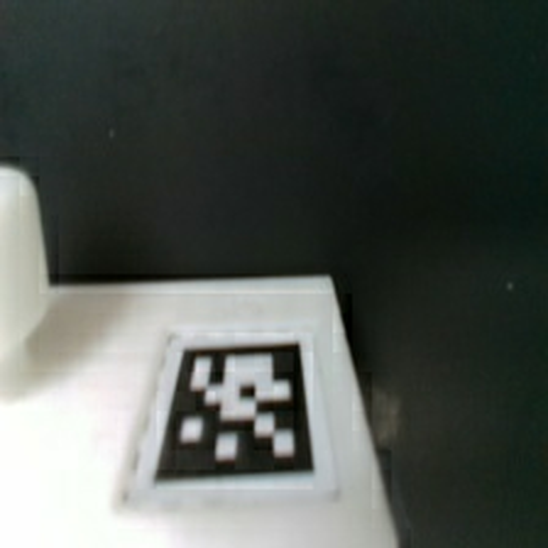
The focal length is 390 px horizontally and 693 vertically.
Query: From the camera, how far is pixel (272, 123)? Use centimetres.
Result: 7.4
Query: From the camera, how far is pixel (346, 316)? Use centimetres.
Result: 8.3
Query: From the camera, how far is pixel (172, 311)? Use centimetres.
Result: 7.5
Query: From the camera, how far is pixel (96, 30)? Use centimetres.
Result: 7.0
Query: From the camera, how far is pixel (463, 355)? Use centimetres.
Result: 8.7
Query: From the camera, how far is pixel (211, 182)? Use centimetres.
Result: 7.6
